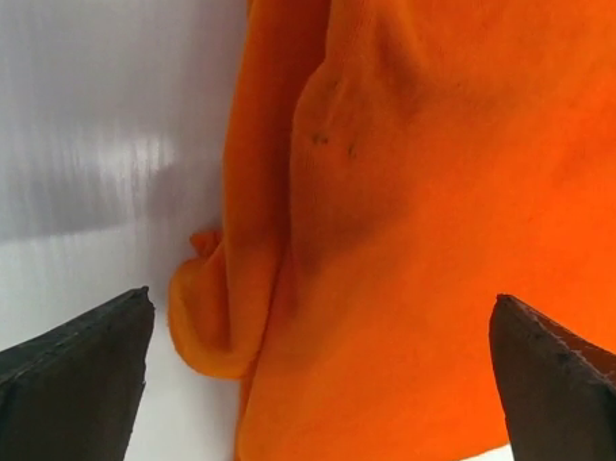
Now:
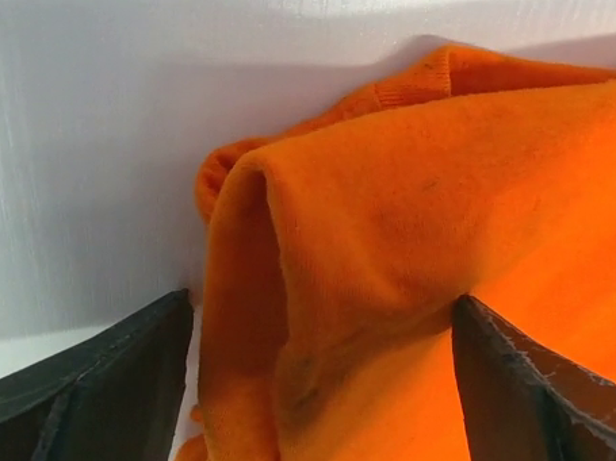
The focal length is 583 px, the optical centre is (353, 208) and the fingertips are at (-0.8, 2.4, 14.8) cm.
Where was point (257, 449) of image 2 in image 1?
[268, 226]
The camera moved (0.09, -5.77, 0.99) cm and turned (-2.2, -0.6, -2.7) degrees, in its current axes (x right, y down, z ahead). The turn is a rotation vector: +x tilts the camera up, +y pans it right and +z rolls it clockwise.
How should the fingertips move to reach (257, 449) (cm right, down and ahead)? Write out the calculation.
In image 1: (268, 226)
Lens distortion: small
With the camera's turn undone = (268, 226) rotated by (2.2, 0.6, 2.7) degrees = (274, 200)
Disparity in y = 200 - 449 = -249 px
Pixels from centre = 200 - 208 = -8 px
Depth = (focal length * move down - pixels from centre * move ahead) / disparity = (583 * (-5.77) - (-8) * 0.99) / (-249) = (-3363.91 - (-7.92)) / (-249) = -3355.99 / (-249) = 13.5 cm
Right of the camera = (x - centre x) * depth / focal length = (257 - 353) * 13.5 / 583 = -2.2 cm
Down from the camera = (y - centre y) * depth / focal length = (449 - 208) * 13.5 / 583 = 5.6 cm
Offset = (right, down, depth) - fingertips = (-2.2, 5.6, 13.5) - (-0.8, 2.4, 14.8) = (-1.4, 3.2, -1.3) cm
Between the fingers? maybe
